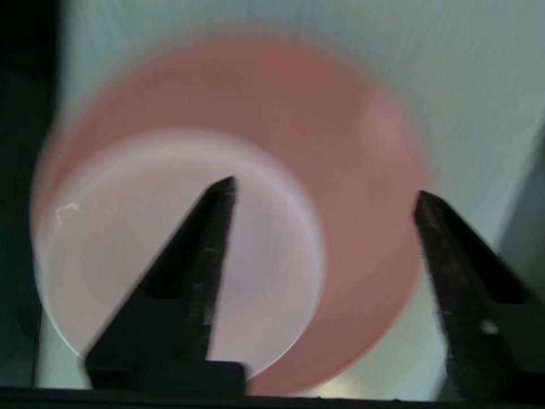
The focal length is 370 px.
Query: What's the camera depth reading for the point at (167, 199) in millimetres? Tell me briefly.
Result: The point at (167, 199) is at a depth of 212 millimetres.
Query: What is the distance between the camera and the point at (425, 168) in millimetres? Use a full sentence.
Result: The camera is separated from the point at (425, 168) by 236 millimetres.
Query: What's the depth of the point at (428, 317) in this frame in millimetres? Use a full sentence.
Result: The distance between the camera and the point at (428, 317) comes out to 264 millimetres.
